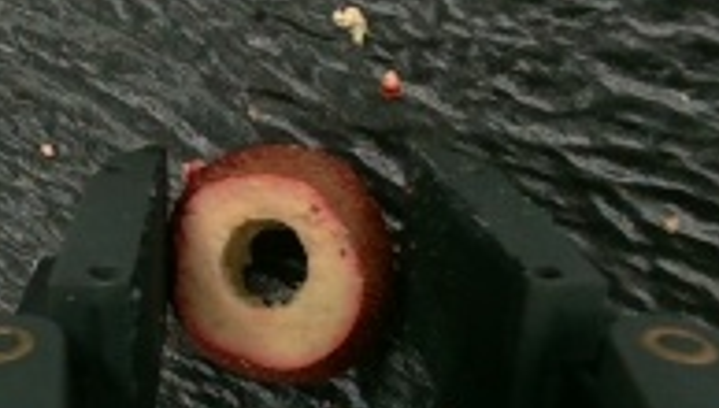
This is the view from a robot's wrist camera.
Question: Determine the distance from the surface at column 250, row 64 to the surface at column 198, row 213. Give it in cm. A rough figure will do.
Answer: Roughly 3 centimetres.

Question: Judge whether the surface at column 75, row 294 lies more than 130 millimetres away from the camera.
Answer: No.

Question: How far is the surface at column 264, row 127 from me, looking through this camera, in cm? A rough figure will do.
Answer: Roughly 12 centimetres.

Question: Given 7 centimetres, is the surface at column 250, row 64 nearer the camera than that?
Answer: No.

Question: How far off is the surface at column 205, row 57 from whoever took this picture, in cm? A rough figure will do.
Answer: Roughly 12 centimetres.

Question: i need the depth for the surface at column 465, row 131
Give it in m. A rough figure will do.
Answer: Roughly 0.11 metres.

